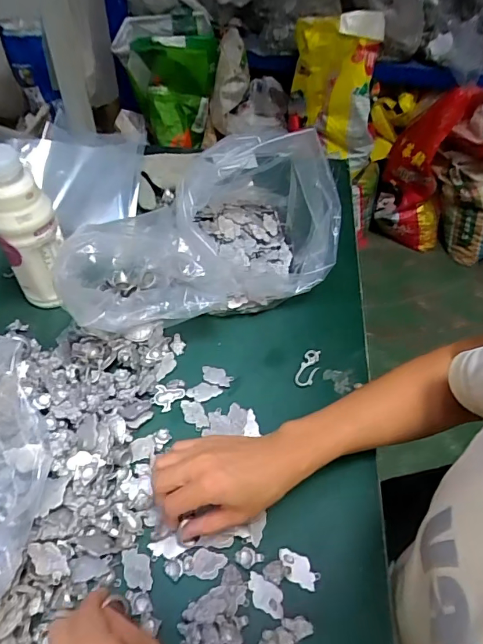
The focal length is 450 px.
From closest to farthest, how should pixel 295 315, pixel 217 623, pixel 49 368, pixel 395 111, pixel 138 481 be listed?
pixel 217 623 → pixel 138 481 → pixel 49 368 → pixel 295 315 → pixel 395 111

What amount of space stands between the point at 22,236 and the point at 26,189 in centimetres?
4.9

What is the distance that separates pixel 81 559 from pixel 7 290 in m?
0.359

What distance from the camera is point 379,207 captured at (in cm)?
174.3

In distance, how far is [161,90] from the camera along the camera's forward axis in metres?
1.626

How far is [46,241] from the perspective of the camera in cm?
49.3

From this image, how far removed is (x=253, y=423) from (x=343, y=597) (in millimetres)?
172

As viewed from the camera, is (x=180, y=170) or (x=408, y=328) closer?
(x=180, y=170)

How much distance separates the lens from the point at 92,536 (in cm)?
38.6

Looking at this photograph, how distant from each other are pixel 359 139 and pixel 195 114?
1.912ft

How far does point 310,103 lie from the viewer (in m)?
1.561

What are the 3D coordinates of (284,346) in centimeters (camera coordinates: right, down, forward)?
(5.2, 3.0, 54.0)

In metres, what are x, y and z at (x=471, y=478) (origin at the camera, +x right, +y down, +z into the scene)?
(0.139, 0.094, 0.269)

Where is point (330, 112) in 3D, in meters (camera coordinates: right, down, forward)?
(0.299, -0.702, 1.495)

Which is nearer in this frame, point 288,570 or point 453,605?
point 453,605

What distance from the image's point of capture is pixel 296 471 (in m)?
0.378

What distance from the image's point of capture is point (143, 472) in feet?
1.394

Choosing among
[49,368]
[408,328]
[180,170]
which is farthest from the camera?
[408,328]

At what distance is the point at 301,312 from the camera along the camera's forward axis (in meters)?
0.579

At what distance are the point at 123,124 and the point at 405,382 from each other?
1589 millimetres

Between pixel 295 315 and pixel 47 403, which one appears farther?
pixel 295 315

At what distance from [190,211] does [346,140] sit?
4.121 ft

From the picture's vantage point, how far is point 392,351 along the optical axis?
1380 millimetres
